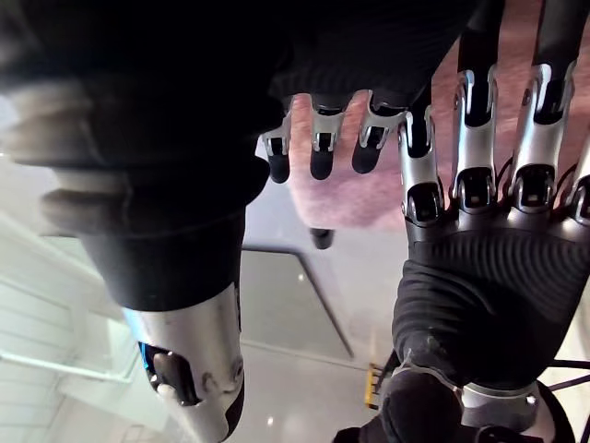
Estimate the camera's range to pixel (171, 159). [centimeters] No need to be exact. That's 5cm.
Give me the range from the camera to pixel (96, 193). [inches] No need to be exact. I'd estimate 2in.
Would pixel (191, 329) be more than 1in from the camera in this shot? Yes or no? Yes.
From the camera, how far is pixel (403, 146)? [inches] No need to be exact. Its depth is about 5in.
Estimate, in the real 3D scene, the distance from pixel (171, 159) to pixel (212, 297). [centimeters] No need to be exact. 3cm or so.
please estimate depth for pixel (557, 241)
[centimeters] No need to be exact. Maybe 13cm.
